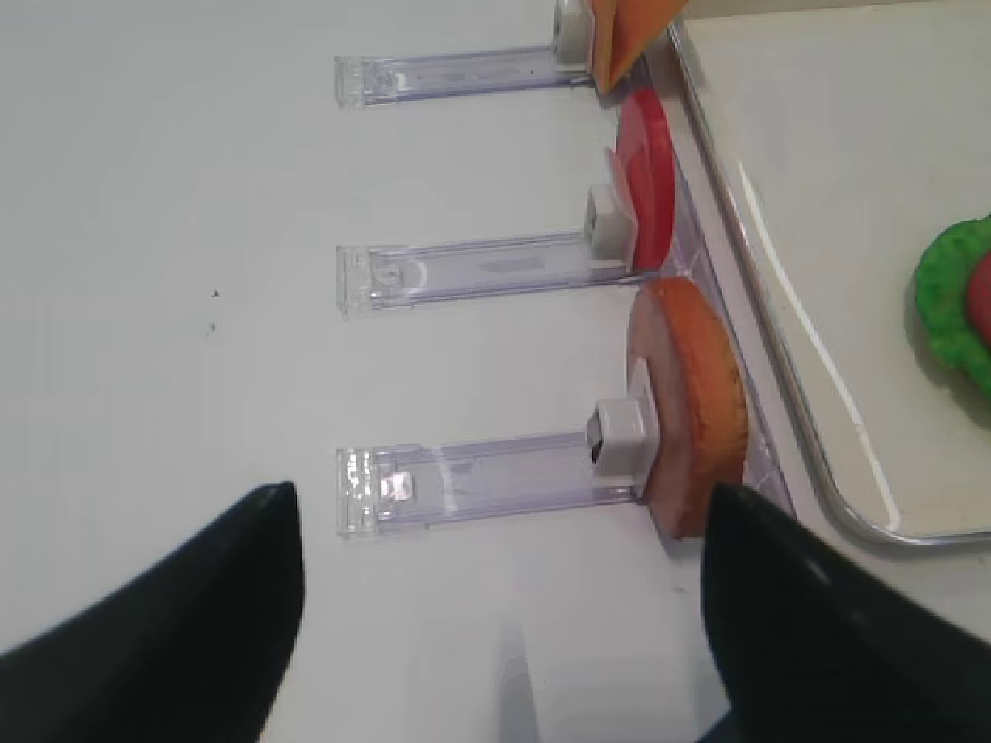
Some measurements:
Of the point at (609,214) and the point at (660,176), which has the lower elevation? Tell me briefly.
The point at (609,214) is lower.
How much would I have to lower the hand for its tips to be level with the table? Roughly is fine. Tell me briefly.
I'd estimate 19 cm.
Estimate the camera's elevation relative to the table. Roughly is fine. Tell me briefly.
It's 31 cm up.
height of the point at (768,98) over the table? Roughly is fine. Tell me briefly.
Its height is 0 cm.
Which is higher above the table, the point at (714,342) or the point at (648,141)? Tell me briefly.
It's the point at (714,342).
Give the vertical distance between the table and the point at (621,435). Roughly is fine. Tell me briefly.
Its height is 4 cm.
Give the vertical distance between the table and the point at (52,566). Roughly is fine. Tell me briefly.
It's 0 cm up.
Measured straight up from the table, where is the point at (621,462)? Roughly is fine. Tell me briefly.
Its height is 3 cm.
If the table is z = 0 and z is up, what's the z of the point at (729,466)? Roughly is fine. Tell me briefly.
It's 8 cm up.
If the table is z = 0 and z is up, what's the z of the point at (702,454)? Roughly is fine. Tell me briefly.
Its height is 8 cm.
